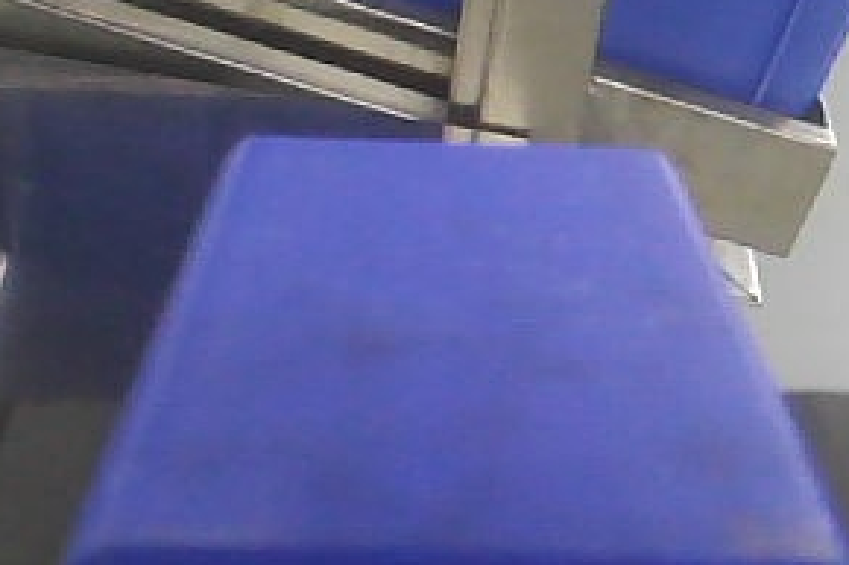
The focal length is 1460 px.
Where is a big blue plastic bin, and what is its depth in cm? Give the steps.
Position in the image: (458, 545)
Edges: (92, 496), (821, 496)
Size in pixels = 821 - 92 = 729 px
Physical size ≈ 3.7 cm
Depth = focal length × physical size / size in pixels = 1460 × 3.7 / 729 = 7.4 cm
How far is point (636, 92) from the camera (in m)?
0.709
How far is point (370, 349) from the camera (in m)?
0.090
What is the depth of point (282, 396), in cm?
8.5
